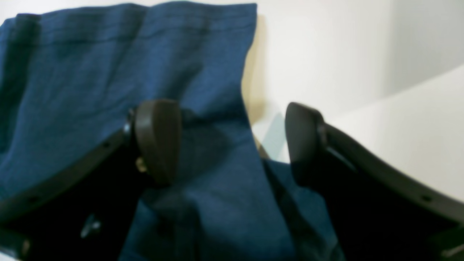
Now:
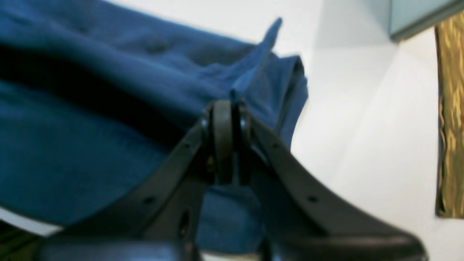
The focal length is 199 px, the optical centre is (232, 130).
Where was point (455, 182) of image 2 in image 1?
out of view
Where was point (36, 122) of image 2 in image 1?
out of view
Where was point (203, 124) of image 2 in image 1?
on the gripper
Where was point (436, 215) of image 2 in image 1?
out of view
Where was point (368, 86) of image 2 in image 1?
out of view
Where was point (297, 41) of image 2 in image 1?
[341, 92]
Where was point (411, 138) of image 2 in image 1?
out of view
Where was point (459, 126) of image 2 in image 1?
out of view
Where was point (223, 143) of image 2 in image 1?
moved
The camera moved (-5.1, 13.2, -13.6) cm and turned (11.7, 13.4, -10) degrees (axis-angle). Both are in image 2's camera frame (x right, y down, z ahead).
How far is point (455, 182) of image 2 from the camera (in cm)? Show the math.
In image 1: out of view, so can't triangulate
Estimated depth ≈ 32.7 cm
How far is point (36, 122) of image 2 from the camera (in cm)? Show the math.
In image 1: out of view, so can't triangulate
Estimated depth ≈ 17.0 cm
